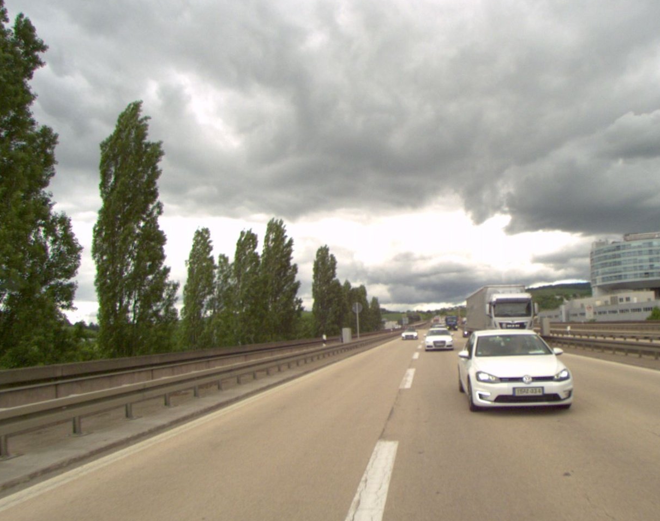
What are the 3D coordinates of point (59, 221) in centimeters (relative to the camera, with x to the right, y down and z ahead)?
(-1130, -146, 2407)

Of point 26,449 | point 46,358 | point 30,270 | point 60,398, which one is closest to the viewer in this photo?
point 26,449

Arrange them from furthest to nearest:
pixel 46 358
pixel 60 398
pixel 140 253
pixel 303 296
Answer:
pixel 303 296
pixel 140 253
pixel 46 358
pixel 60 398

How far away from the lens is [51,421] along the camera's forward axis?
7062 mm

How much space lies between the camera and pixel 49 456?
7.26m

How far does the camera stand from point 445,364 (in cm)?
2020

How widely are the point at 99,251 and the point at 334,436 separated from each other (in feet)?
86.7

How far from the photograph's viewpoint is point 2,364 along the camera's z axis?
1908cm

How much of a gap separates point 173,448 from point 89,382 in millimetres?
3188

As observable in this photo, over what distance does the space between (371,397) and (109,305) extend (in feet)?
72.8

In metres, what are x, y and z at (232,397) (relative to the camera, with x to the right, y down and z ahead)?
(-2.32, 3.44, 12.55)

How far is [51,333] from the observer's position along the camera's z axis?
20.0 metres

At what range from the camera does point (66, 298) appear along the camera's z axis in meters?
23.3

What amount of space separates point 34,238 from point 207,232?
854 inches

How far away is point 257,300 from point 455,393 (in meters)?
39.5

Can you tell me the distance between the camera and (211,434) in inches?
330

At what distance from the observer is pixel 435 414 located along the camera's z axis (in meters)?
8.98

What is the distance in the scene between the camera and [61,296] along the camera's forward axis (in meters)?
23.4

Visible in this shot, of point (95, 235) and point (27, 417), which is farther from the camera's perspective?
point (95, 235)

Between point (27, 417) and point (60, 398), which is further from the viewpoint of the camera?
point (60, 398)

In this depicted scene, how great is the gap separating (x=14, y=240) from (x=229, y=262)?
71.9ft

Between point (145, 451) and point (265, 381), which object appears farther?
point (265, 381)

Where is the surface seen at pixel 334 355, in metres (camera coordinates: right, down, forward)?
(0.46, 5.51, 28.31)
